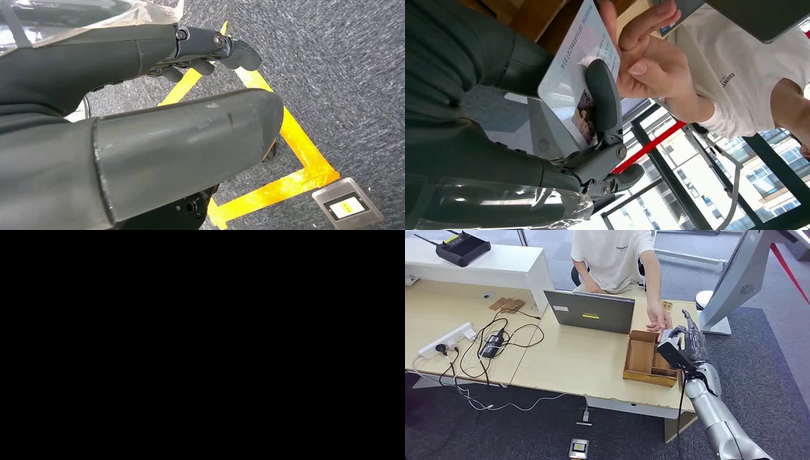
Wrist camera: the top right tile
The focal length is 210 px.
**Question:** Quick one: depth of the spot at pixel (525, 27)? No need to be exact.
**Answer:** 23 centimeters

